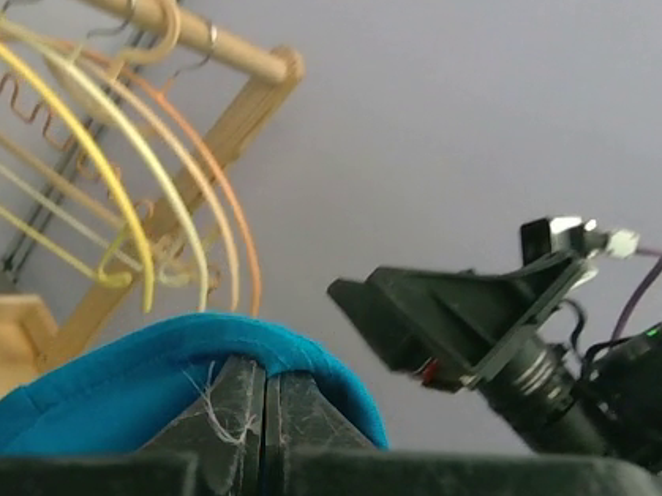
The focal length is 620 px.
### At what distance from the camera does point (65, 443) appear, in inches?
~5.2 inches

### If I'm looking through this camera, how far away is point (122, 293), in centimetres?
~78.7 centimetres

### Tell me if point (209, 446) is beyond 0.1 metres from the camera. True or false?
false

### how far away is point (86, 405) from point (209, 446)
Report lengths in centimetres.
~6.5 centimetres

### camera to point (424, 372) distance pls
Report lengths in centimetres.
~42.7 centimetres

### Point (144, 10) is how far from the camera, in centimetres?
~48.4 centimetres

